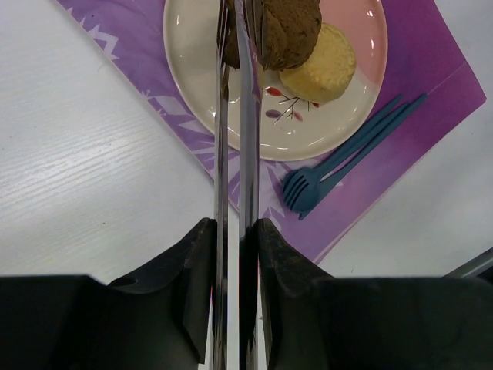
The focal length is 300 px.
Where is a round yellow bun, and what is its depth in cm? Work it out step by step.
Pixel: (320, 81)
Opposite edges: (299, 96), (347, 41)
Span in pixels = sqrt((347 - 299)**2 + (96 - 41)**2) = 73 px
True span ~ 5.7 cm
Depth = focal length * true span / span in pixels = 300 * 5.7 / 73 = 23.4 cm
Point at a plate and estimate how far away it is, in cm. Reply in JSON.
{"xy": [300, 130], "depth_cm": 28.3}
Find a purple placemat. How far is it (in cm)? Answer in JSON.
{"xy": [427, 62], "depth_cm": 31.2}
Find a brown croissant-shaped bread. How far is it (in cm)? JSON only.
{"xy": [293, 19], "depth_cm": 21.3}
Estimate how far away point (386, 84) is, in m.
0.305
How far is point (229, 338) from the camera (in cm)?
30.0
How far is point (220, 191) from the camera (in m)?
0.273
